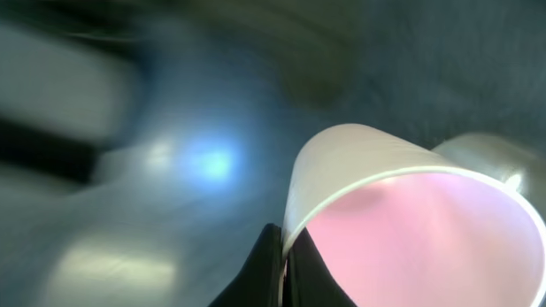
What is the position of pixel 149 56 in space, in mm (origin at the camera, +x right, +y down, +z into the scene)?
(-85, -68, 197)

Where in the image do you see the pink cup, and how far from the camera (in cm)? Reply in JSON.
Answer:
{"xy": [417, 234], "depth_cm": 14.0}

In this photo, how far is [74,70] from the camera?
18.9 cm

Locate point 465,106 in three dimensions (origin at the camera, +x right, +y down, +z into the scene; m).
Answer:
(0.187, -0.046, 0.279)

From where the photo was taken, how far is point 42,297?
0.795 feet

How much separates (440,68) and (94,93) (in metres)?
0.28

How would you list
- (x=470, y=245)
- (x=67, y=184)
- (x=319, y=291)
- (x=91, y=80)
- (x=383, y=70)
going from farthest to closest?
(x=383, y=70) → (x=67, y=184) → (x=91, y=80) → (x=470, y=245) → (x=319, y=291)

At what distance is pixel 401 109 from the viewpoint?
10.30 inches

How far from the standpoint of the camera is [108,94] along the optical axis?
0.654 feet

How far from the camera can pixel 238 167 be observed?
0.24 m

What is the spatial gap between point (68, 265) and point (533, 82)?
47.0 cm

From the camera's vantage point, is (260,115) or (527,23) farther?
(527,23)

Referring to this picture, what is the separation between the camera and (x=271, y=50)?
0.21 metres

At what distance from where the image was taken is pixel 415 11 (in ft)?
0.75

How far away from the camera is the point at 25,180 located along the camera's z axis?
209 millimetres

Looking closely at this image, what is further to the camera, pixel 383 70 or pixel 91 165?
pixel 383 70

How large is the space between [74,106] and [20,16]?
5.9 centimetres

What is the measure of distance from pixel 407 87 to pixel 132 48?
0.22 metres
